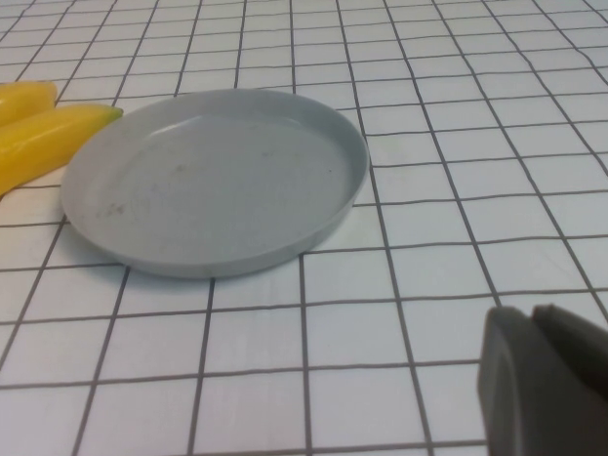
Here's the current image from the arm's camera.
Query: Is it more than 20 cm from the camera to the spot at pixel (483, 91)?
a) Yes
b) No
Result: a) Yes
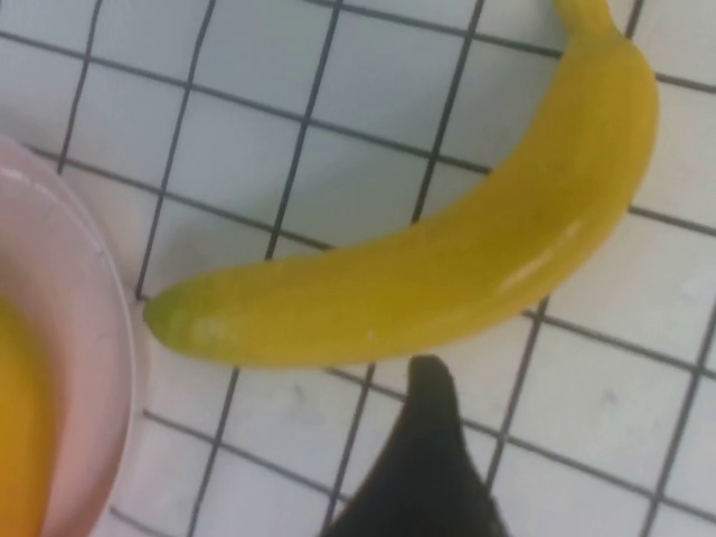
Query: Is it more than 50 cm from the camera to the spot at pixel (558, 187)?
a) Yes
b) No
Result: b) No
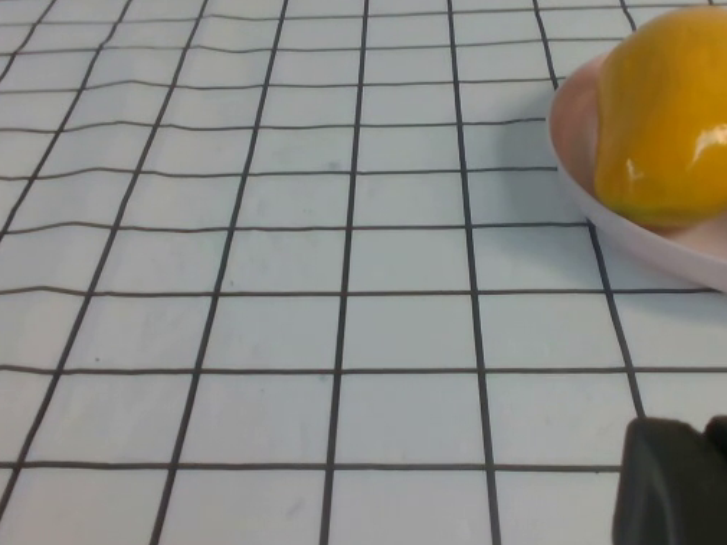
Query: Is it more than 90 cm from the camera to the spot at pixel (408, 74)?
a) No
b) Yes
Result: a) No
